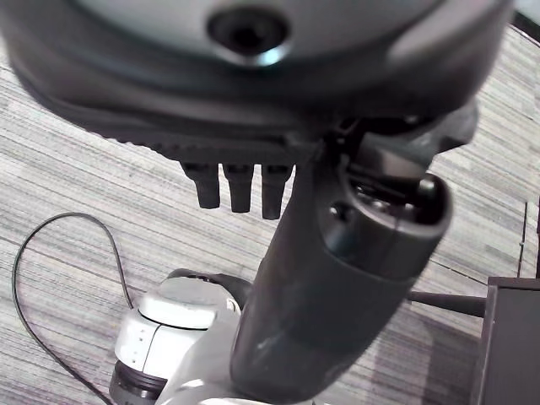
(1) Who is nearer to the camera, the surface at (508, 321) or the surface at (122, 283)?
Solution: The surface at (508, 321) is nearer the lens.
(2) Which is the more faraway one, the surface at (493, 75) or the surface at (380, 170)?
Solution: The surface at (493, 75), I'd say.
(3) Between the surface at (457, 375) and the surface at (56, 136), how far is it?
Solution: Roughly 117.9 centimetres in a straight line.
